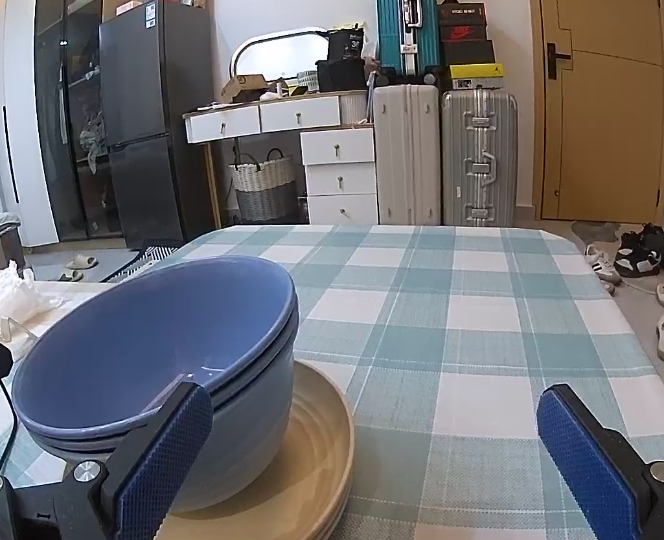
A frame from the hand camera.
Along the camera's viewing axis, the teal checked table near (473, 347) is 37 cm out.
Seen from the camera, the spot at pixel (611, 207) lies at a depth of 211 cm.
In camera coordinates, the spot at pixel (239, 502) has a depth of 21 cm.
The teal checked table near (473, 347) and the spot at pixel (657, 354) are 105 cm apart.
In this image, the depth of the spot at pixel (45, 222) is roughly 270 cm.
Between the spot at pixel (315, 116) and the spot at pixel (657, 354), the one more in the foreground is the spot at pixel (657, 354).
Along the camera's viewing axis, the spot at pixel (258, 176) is 207 cm out.
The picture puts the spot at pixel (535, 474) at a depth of 22 cm.
